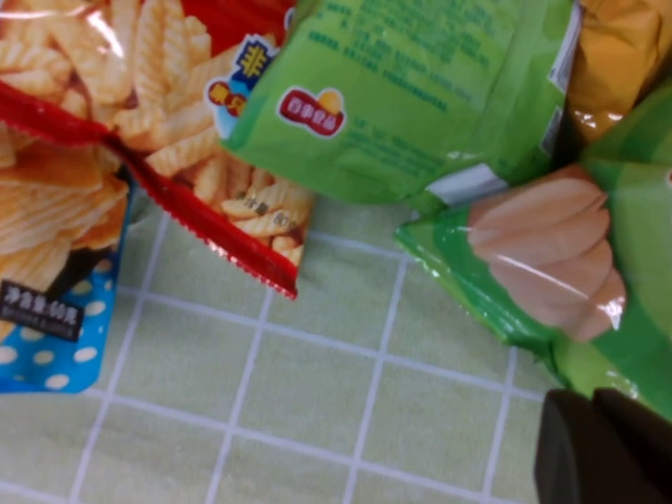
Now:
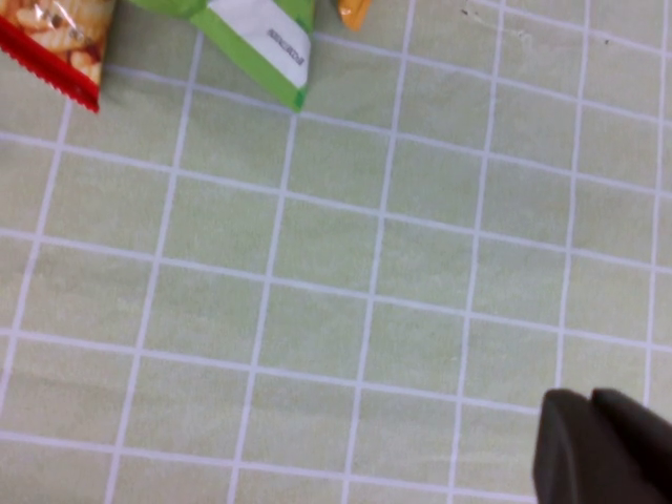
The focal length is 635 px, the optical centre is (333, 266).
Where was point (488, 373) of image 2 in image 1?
out of view
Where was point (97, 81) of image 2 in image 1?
[296, 262]
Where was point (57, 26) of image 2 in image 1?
[262, 213]
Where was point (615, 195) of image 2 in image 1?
out of view
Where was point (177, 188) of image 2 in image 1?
[382, 372]
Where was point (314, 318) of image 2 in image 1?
out of view
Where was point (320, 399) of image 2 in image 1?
out of view
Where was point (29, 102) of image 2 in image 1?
[232, 278]
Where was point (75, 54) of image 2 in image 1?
[277, 238]
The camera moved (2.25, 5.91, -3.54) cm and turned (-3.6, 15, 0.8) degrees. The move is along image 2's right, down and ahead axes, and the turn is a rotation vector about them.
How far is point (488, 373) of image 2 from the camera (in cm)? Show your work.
Same point in image 1: out of view, so can't triangulate
Depth ≈ 29.4 cm
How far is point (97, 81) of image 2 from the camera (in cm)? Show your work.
Same point in image 1: (296, 262)
Lens distortion: small
With the camera's turn undone = (296, 262) rotated by (3.6, -15, -0.8) degrees = (122, 222)
Parallax in y = 222 - 81 = 141 px
Pixels from centre = 222 - 266 = -44 px
Depth = (focal length * move down - pixels from centre * move ahead) / parallax = (635 * 5.91 - (-44) * (-3.54)) / 141 = (3752.85 - 155.76) / 141 = 3597.09 / 141 = 25.5 cm
